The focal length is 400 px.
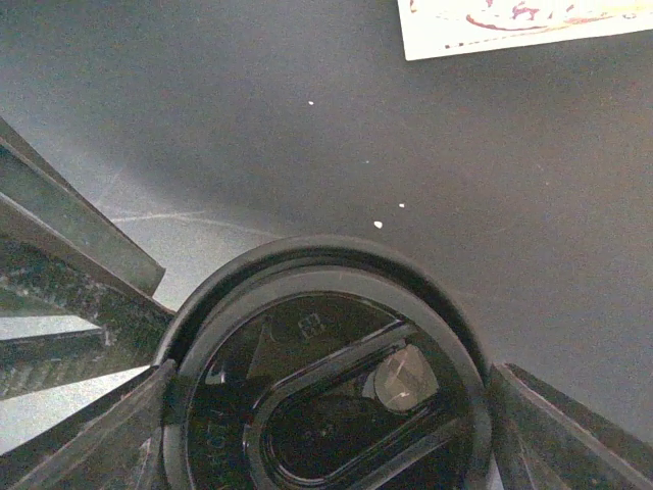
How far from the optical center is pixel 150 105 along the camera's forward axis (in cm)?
22.5

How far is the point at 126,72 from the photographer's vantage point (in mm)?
226

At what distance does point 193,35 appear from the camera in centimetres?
22.9

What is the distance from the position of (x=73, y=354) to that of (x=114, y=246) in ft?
0.110

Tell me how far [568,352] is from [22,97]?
1.109 ft

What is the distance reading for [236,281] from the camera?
91 mm

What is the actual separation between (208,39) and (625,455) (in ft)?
0.832

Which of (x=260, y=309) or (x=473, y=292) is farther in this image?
(x=473, y=292)

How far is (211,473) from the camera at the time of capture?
0.087m

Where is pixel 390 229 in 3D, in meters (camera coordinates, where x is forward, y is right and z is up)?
(0.224, 0.038, 0.010)

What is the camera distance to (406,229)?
0.224 metres

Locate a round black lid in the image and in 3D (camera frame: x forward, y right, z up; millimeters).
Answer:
(327, 388), at (88, 1, -31)

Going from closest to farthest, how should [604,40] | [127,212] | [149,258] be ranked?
[149,258] < [127,212] < [604,40]

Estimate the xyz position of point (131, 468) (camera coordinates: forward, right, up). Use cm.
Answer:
(7.6, -3.7, -4.3)

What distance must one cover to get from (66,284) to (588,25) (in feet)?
0.987

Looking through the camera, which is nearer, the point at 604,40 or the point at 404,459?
the point at 404,459

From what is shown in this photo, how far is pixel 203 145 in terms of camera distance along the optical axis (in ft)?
0.734

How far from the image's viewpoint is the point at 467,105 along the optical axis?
0.232 meters
